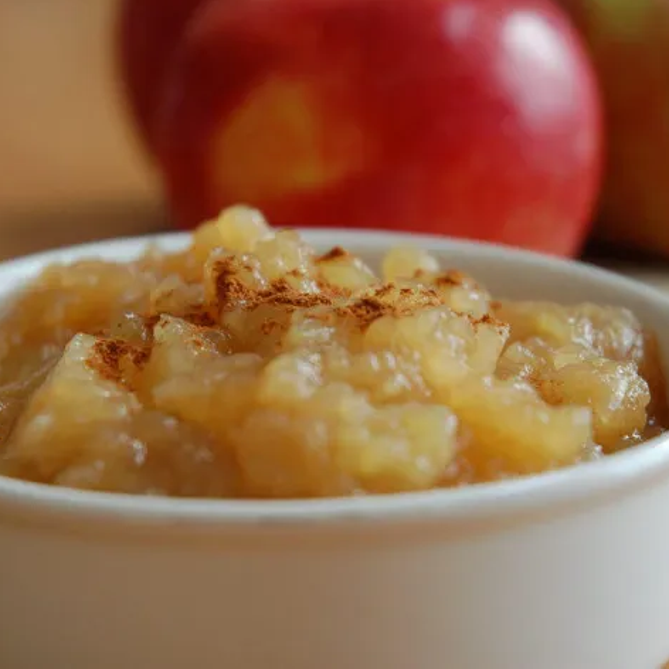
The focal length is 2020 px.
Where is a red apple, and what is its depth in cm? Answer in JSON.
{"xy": [384, 107], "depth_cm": 38.6}
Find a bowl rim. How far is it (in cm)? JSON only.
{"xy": [284, 510], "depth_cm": 22.5}
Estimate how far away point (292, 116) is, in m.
0.389
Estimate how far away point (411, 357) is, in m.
0.252
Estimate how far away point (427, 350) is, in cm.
25.2
